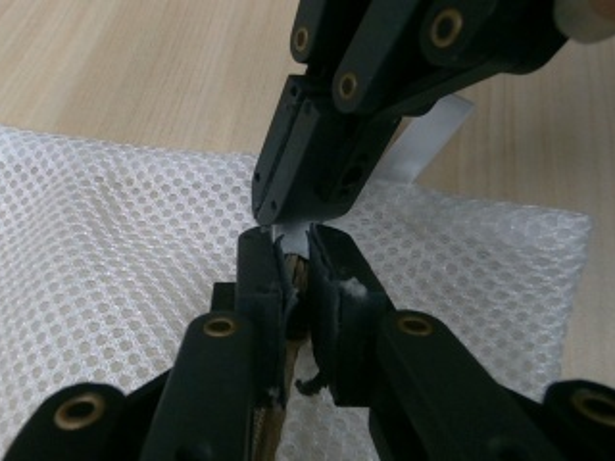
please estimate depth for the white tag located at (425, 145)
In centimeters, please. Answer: Approximately 11.7 cm.
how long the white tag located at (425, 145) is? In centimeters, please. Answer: 3.0 cm, roughly.
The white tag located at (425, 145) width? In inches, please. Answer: I'd say 0.4 in.
